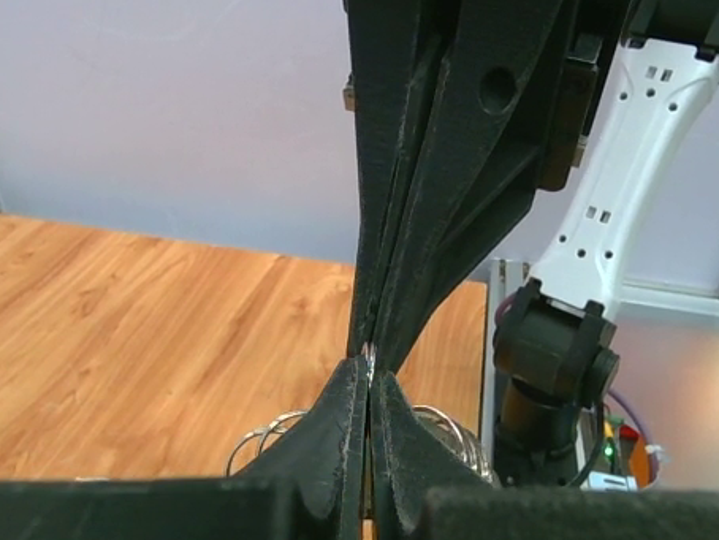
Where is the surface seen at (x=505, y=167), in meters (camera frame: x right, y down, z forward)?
(0.037, -0.026, 0.158)

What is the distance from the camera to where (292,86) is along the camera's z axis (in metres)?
0.740

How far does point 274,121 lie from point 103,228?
1.037 feet

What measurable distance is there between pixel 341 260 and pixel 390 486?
2.533 ft

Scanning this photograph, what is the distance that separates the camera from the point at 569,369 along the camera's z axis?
0.430m

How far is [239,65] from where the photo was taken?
74.0cm

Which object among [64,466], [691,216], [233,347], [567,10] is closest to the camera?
[567,10]

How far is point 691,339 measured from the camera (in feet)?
2.219

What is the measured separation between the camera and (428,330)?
26.10 inches

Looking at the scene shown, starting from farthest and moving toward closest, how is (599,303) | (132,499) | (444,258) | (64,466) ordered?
(64,466) > (599,303) > (444,258) > (132,499)

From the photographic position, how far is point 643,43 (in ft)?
1.425

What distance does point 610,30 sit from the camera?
0.155 m

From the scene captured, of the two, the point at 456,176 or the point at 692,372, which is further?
the point at 692,372

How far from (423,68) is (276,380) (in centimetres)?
47.4

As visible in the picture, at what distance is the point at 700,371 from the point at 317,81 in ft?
1.730

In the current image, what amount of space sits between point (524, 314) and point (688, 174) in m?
0.371

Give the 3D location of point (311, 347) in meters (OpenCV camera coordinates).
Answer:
(-0.049, 0.080, 0.629)

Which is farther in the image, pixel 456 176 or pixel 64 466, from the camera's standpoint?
pixel 64 466

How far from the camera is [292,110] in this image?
754 millimetres

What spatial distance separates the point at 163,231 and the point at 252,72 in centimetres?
27.0

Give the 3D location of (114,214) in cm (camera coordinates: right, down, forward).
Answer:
(-34.4, -7.7, 87.9)

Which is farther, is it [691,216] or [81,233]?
[81,233]

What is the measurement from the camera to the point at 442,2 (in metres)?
0.137
